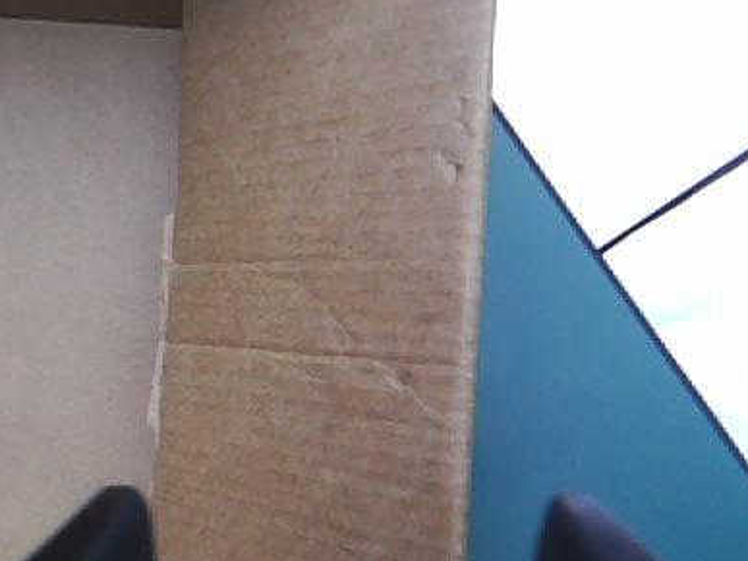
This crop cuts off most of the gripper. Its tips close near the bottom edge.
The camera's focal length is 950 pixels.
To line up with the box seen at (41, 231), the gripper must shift left.
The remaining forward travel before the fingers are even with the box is 18.4 centimetres.
